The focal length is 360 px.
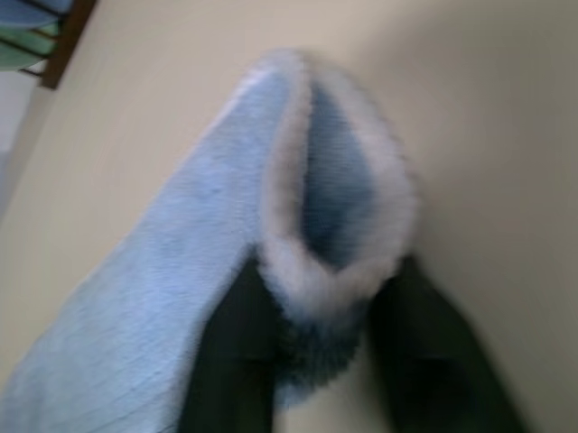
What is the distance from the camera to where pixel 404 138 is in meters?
0.087

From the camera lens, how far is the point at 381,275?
0.068 m

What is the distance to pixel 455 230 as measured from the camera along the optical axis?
7.8cm

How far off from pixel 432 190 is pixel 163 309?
4.13 inches

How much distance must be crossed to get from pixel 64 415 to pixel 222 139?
168mm

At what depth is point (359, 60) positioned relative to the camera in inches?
4.00

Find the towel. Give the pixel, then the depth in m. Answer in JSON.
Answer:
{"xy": [181, 271], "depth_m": 0.131}

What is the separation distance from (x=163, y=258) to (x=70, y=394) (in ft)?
0.350

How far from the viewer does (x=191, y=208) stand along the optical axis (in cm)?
13.2

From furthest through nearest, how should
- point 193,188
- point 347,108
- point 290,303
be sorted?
1. point 193,188
2. point 347,108
3. point 290,303

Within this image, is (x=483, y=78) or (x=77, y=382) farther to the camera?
(x=77, y=382)

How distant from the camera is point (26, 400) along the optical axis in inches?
8.63

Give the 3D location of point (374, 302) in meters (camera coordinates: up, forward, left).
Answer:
(-0.016, 0.065, -0.016)

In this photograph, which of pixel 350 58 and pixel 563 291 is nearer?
pixel 563 291

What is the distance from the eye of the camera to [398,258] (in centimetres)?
7.0

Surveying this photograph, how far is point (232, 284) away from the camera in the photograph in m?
0.067

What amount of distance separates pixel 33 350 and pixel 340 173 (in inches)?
9.84

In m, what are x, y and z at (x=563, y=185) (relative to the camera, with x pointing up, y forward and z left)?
(0.006, 0.069, -0.055)
